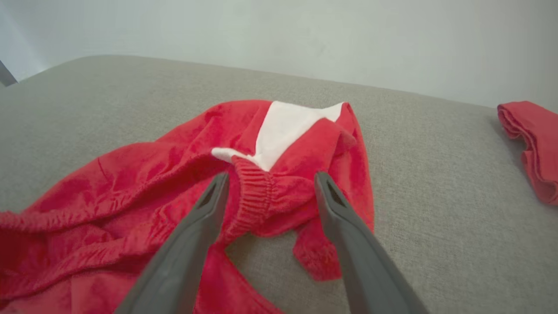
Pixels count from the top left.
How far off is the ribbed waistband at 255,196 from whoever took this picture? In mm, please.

116 mm

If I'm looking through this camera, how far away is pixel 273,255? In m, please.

0.143 m

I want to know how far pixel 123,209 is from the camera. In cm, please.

15.0 cm

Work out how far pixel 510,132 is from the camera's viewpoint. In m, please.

0.229 m

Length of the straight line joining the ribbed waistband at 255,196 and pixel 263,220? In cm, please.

1.6 cm

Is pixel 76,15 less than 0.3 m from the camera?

no

